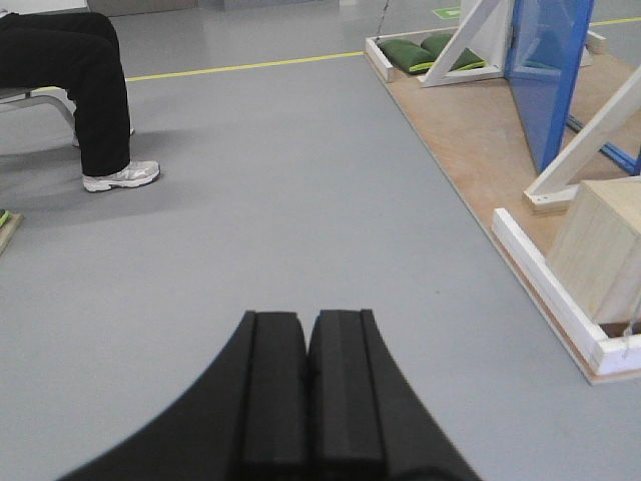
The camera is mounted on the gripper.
- estimated depth of the point at (127,426): 1.10 meters
- distant one of the point at (100,443), the point at (51,106): the point at (51,106)
- d(the point at (51,106), the point at (18,462)): 2.19 meters
- viewer distance to the point at (256,269): 1.50 meters
